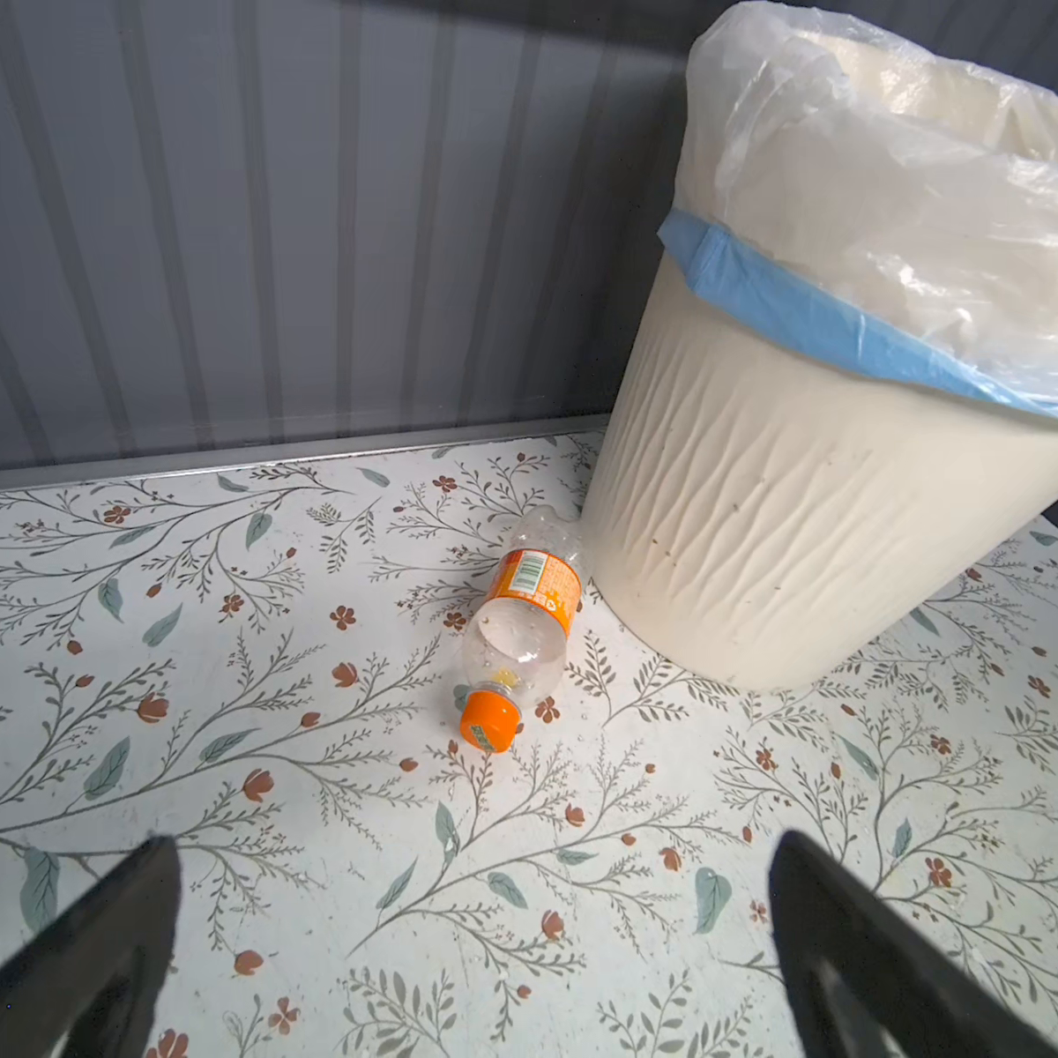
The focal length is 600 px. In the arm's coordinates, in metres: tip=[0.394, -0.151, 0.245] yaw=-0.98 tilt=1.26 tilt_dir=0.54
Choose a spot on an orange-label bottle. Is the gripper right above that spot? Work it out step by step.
Orange-label bottle: pixel (538, 578)
Spot straight below the gripper: below the picture
Offset right in the picture ≈ 0.068 m
Offset up in the picture ≈ 0.206 m
Picture right, in the arm's axes = (cos(yaw), sin(yaw)) = (cos(-0.98), sin(-0.98)) = (0.557, -0.830)
Picture up, in the arm's axes = (-sin(yaw), cos(yaw)) = (0.830, 0.557)
Move = offset right * picture right + offset up * picture up = 0.068 * (0.557, -0.830) + 0.206 * (0.830, 0.557) = (0.209, 0.058) m
Goal = tip + move = (0.394, -0.151) + (0.209, 0.058) = (0.603, -0.093) m
Length of the move = sqrt(0.209^2 + 0.058^2) = 0.217 m
Lined up (within 0.02 m)? 0.217 >= 0.02, so no
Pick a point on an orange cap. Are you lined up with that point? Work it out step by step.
Orange cap: pixel (491, 718)
Spot straight below the gripper: below the picture
Offset right in the picture ≈ 0.041 m
Offset up in the picture ≈ 0.128 m
Picture right, in the arm's axes = (cos(yaw), sin(yaw)) = (cos(-0.98), sin(-0.98)) = (0.557, -0.830)
Picture up, in the arm's axes = (-sin(yaw), cos(yaw)) = (0.830, 0.557)
Move = offset right * picture right + offset up * picture up = 0.041 * (0.557, -0.830) + 0.128 * (0.830, 0.557) = (0.129, 0.037) m
Goal = tip + move = (0.394, -0.151) + (0.129, 0.037) = (0.523, -0.114) m
Length of the move = sqrt(0.129^2 + 0.037^2) = 0.134 m
Lined up (within 0.02 m)? 0.134 >= 0.02, so no
